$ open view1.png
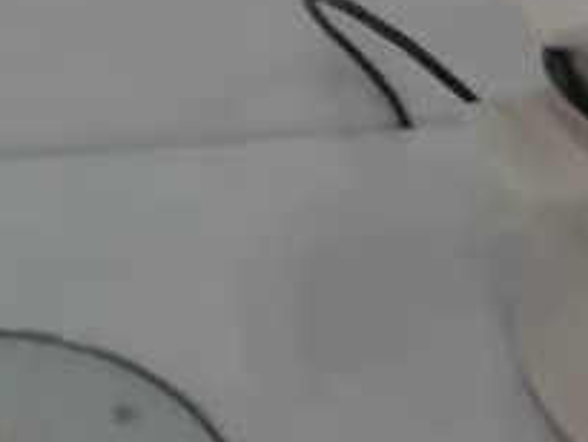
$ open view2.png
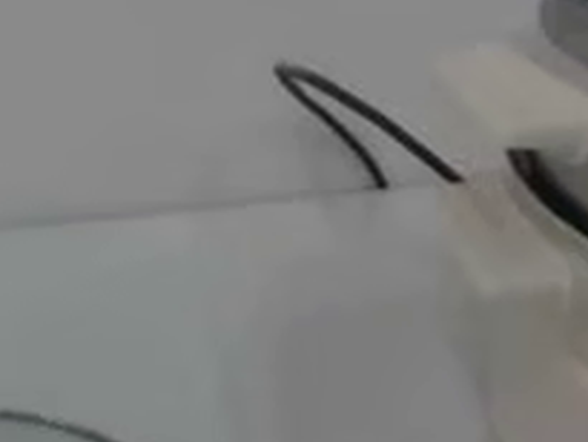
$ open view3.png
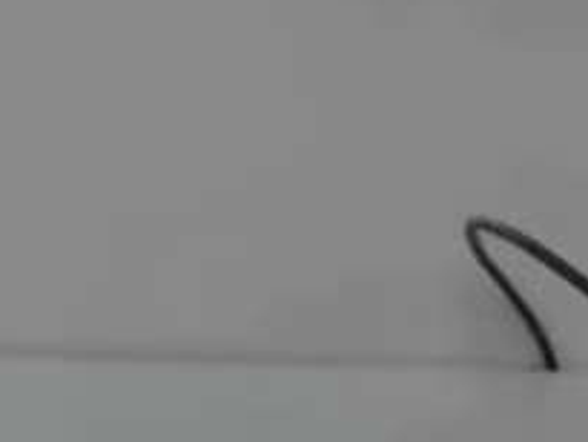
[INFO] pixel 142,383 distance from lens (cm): 55.6
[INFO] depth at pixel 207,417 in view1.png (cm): 42.0
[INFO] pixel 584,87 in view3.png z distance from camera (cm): 56.7
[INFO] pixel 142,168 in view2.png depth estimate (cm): 65.1
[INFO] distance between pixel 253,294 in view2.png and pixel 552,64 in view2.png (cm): 27.6
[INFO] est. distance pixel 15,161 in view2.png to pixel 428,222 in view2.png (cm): 28.4
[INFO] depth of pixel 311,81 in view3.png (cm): 54.2
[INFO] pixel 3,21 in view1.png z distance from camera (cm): 59.4
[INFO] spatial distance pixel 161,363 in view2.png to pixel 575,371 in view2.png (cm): 22.7
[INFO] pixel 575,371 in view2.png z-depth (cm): 37.9
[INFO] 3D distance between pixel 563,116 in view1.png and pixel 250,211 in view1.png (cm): 25.5
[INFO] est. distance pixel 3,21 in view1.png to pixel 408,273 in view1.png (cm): 29.8
